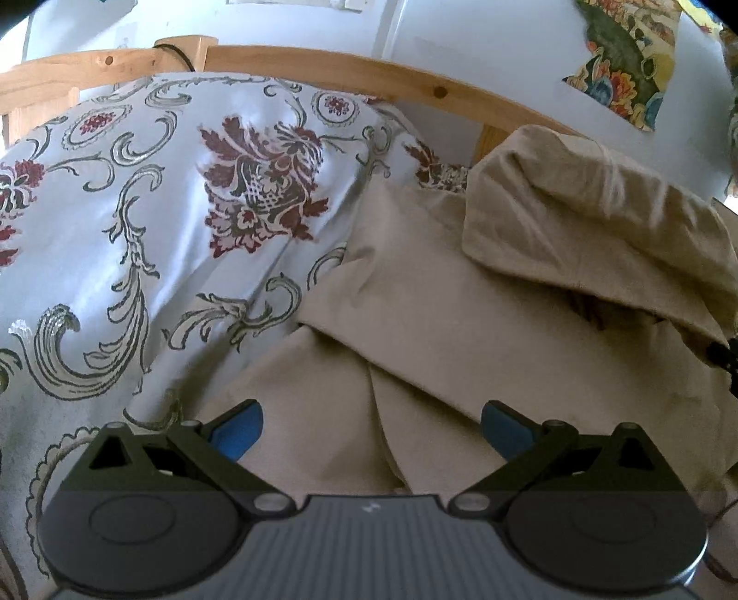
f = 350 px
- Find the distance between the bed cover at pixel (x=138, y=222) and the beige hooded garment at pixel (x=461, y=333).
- It's about 25.4 cm.
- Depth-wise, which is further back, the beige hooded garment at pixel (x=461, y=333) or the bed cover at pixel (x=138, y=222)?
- The beige hooded garment is deeper.
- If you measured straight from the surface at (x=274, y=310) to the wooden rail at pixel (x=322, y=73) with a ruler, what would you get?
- The distance is about 41.2 cm.
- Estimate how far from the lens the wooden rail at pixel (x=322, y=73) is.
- About 41.9 cm.
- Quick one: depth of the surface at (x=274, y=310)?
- It's 23.1 cm away.
